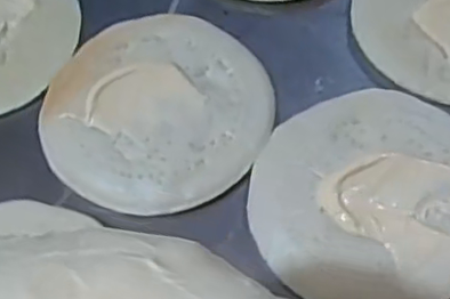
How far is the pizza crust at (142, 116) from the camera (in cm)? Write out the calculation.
Endpoints: (38, 115), (276, 115)
True span ≈ 21.0 cm
Span in pixels = 276 − 38 = 238 px
Focal length ≈ 700 px
Depth = focal length × true span / span in pixels = 700 × 21.0 / 238 = 61.8 cm
